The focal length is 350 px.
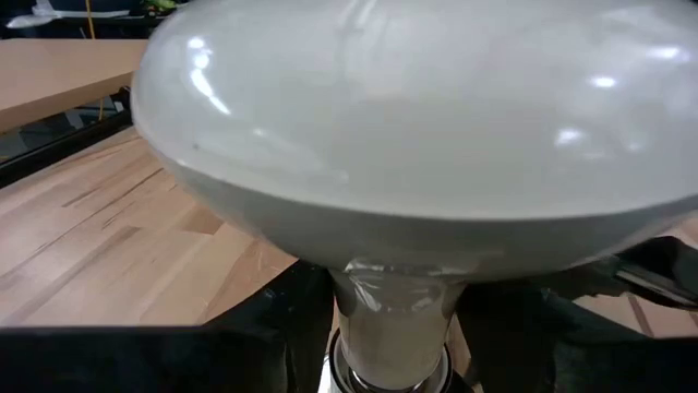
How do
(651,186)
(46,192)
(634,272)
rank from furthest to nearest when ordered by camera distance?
1. (46,192)
2. (634,272)
3. (651,186)

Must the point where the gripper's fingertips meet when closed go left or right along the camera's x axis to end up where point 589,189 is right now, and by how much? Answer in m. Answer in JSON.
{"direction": "right", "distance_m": 0.023}

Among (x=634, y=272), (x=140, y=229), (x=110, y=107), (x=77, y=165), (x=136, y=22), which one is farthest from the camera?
(x=136, y=22)

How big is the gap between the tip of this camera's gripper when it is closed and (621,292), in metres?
0.109

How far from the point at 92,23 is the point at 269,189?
2.162m

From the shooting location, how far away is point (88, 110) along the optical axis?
1.688ft

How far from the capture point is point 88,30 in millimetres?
1647

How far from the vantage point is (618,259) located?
0.154 metres

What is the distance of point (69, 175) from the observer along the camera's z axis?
1.289 ft

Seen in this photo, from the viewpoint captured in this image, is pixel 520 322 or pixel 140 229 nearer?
pixel 520 322

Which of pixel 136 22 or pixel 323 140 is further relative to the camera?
pixel 136 22

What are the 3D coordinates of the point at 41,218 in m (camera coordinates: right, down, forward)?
(-0.285, 0.017, 0.321)

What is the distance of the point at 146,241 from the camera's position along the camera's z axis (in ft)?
0.951

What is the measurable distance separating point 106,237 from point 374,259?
1.051ft

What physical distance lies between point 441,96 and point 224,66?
0.117ft

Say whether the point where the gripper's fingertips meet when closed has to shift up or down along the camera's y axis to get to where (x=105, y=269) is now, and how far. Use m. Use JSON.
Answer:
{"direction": "down", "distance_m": 0.033}

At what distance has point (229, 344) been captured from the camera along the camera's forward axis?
40 mm

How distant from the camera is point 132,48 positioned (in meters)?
0.801

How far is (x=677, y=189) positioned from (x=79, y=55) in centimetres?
100.0

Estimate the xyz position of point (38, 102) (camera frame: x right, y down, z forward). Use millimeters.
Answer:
(-422, -132, 471)

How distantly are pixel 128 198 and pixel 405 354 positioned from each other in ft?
1.153

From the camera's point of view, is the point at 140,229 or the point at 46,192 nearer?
the point at 140,229

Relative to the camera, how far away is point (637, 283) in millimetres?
151

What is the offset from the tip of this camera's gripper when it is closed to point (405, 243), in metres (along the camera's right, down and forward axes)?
(-0.002, -0.012, -0.057)

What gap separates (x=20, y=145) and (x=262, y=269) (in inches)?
15.21

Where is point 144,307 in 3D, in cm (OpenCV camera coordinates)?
(-13.8, 7.1, 23.2)

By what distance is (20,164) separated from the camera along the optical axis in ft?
1.296
